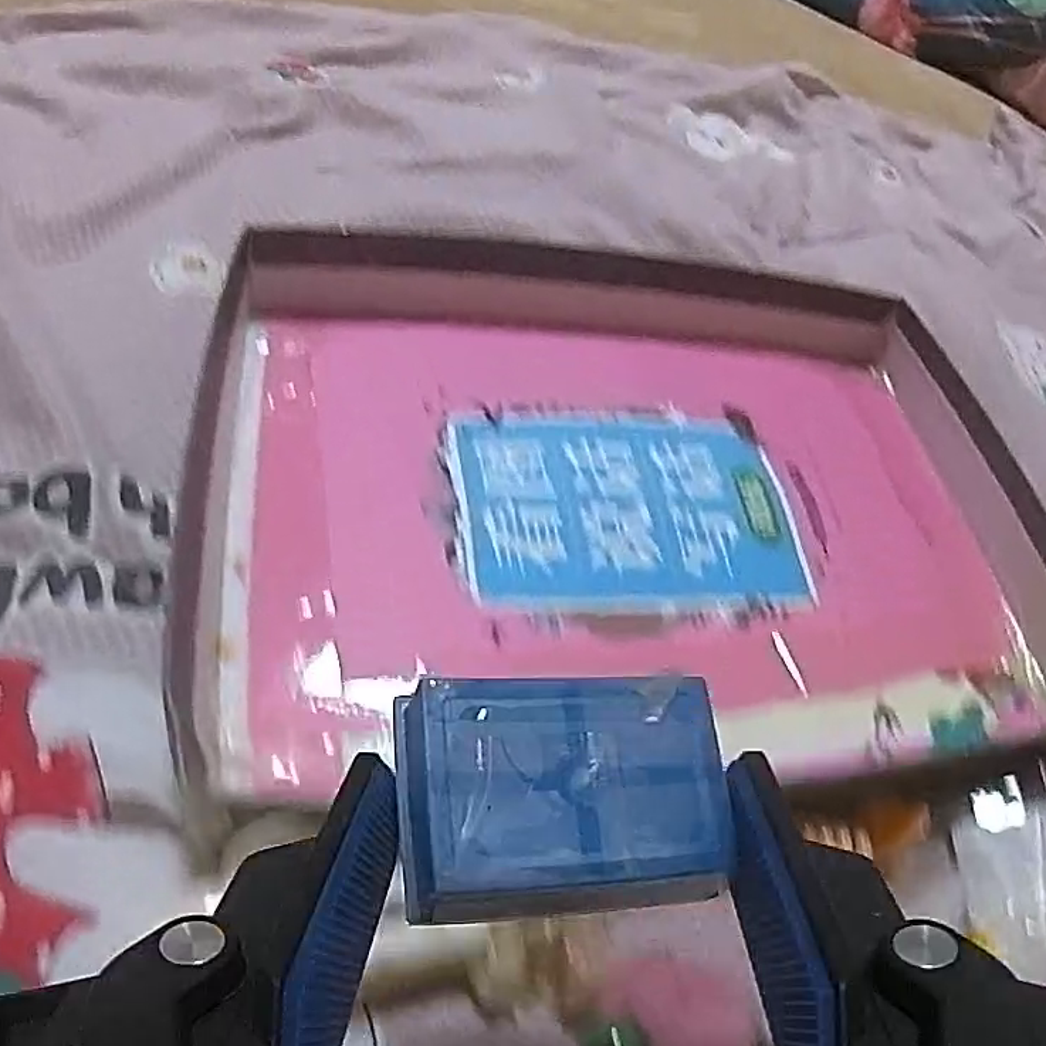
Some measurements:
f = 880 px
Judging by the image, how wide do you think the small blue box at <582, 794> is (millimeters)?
The true width of the small blue box at <582, 794> is 40 mm.
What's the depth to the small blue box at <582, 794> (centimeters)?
The small blue box at <582, 794> appears at a camera distance of 10.3 cm.
